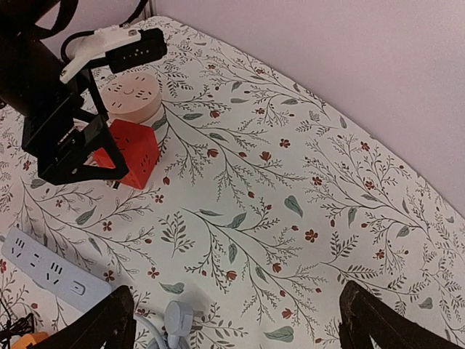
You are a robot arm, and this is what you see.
Along the gripper's pointing direction, how far is the fingertip plane from the red plastic cube socket at (136,141)? Use a full sentence.
Depth-wise, along the approach, the red plastic cube socket at (136,141) lies in front of the fingers by 7.8in.
Quick one: is the red plastic cube socket at (136,141) leftward of the tool tip? Return a boolean.
True
